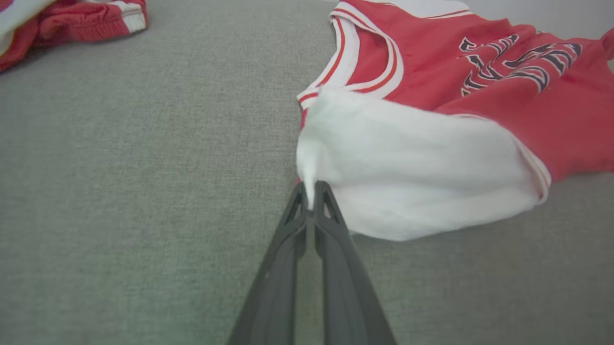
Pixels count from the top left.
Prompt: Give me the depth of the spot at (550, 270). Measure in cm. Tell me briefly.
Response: The depth of the spot at (550, 270) is 12.1 cm.

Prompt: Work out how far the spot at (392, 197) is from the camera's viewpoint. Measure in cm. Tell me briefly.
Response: The spot at (392, 197) has a depth from the camera of 10.8 cm.

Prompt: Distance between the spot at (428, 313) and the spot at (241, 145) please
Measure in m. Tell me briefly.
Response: Measured point to point, the spot at (428, 313) and the spot at (241, 145) are 0.134 m apart.

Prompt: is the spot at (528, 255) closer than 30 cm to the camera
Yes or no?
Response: Yes.

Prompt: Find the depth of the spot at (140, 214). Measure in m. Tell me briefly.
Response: In camera coordinates, the spot at (140, 214) has a depth of 0.114 m.

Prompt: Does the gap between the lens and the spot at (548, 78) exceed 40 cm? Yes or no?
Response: No.

